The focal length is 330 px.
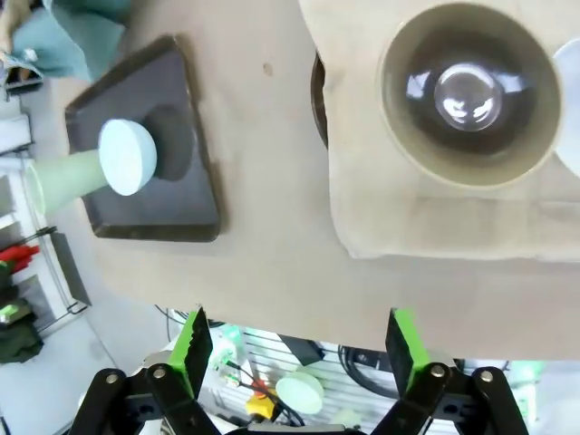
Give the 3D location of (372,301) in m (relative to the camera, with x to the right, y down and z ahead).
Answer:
(0.095, 0.090, 0.375)

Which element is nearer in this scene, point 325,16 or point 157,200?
point 325,16

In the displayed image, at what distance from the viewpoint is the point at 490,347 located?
317 millimetres

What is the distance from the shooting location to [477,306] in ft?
1.023

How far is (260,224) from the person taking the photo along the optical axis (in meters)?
0.413

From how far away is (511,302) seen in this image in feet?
0.950

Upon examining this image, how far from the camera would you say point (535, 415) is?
366 mm

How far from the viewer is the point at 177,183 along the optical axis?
45.5 cm

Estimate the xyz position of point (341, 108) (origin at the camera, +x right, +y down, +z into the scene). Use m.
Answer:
(0.045, -0.106, 0.284)

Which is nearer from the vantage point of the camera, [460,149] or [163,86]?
[460,149]

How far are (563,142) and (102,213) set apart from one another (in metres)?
0.728

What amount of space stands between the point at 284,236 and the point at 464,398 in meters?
0.328

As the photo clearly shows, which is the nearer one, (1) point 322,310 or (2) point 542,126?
(2) point 542,126

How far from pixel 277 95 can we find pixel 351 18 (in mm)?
118

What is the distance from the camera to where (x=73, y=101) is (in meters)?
0.503

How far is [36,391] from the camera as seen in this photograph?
2579 mm

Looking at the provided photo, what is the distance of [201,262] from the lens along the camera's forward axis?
19.62 inches

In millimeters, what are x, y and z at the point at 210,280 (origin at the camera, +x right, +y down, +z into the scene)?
(-128, 87, 502)

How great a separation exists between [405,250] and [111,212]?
54.5 cm

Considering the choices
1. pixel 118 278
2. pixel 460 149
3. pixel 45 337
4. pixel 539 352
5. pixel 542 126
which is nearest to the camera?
pixel 542 126

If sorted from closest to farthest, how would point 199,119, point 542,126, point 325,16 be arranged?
point 542,126 → point 325,16 → point 199,119

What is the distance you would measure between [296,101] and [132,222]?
388 millimetres

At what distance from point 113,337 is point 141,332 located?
0.821 meters
